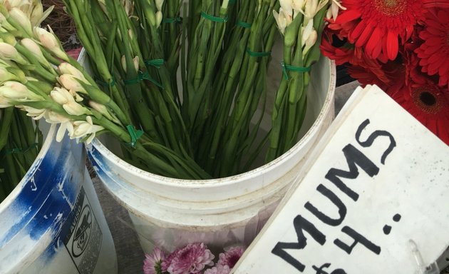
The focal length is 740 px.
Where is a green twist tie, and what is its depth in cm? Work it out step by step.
Pixel: (141, 78)
Endpoints: (123, 80), (161, 85)
Apparent size = sqrt((161 - 123)^2 + (85 - 80)^2) = 38 px
Actual size: about 4.8 cm
Depth = focal length * actual size / apparent size = 740 * 4.8 / 38 = 93.5 cm
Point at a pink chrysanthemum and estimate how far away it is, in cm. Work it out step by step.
Pixel: (230, 256)
Endpoints: (217, 264), (244, 248)
Apparent size = sqrt((244 - 217)^2 + (264 - 248)^2) = 31 px
Actual size: about 3.9 cm
Depth = focal length * actual size / apparent size = 740 * 3.9 / 31 = 93.1 cm
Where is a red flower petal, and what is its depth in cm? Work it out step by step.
Pixel: (392, 45)
Endpoints: (391, 31), (392, 59)
Apparent size = sqrt((392 - 391)^2 + (59 - 31)^2) = 28 px
Actual size: about 3.1 cm
Depth = focal length * actual size / apparent size = 740 * 3.1 / 28 = 81.9 cm
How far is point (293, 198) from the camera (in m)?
0.771
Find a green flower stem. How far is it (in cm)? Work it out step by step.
Pixel: (157, 158)
Endpoints: (93, 120), (209, 177)
Apparent size = sqrt((209 - 93)^2 + (177 - 120)^2) = 129 px
Actual size: about 15.9 cm
Depth = focal length * actual size / apparent size = 740 * 15.9 / 129 = 91.2 cm
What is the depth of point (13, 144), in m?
0.954
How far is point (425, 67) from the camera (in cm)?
86.1
